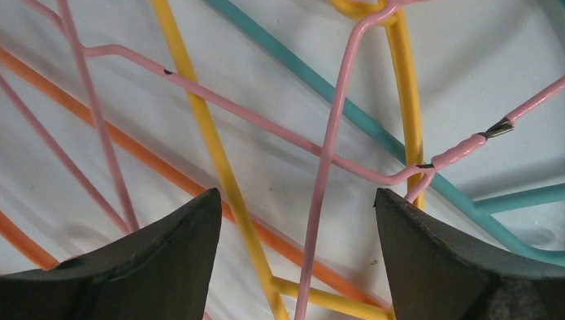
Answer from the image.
How far does the camera sit from the yellow bar seen at 199,119? I'd estimate 17.4 cm.
I'm checking: the orange bar seen at 118,140 further than 30 cm from the camera? no
how far the yellow bar seen at 199,119 from the orange bar seen at 118,140 Just about 5.3 cm.
How far off is pixel 358,286 from whoever took this picture? That's 17.7 cm.
Pixel 528,74 is how far from the camera? 13.5 cm.
Compare the depth of pixel 539,252 and pixel 118,151. Which is farther? Pixel 118,151 sits farther back.
what is distance of pixel 55,114 to the camera Pixel 55,114 sits about 20.1 cm away.
camera to pixel 86,172 distance pls Depth: 20.6 cm.
